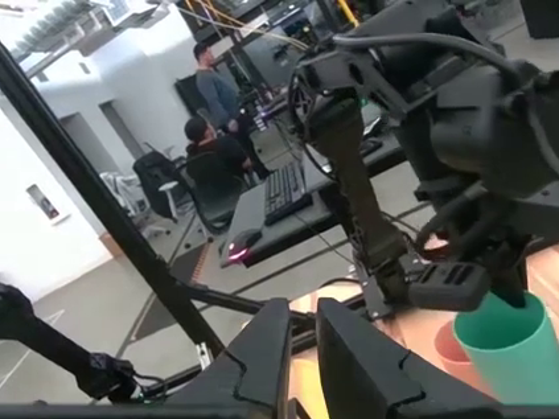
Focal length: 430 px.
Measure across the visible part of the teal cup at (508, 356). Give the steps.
Real size ≈ 6.9 cm
Edges: (475, 368), (556, 340)
Apparent size = sqrt((556 - 475)^2 + (368 - 340)^2) = 86 px
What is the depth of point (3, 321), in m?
0.722
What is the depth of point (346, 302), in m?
0.853
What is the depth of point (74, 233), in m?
5.368
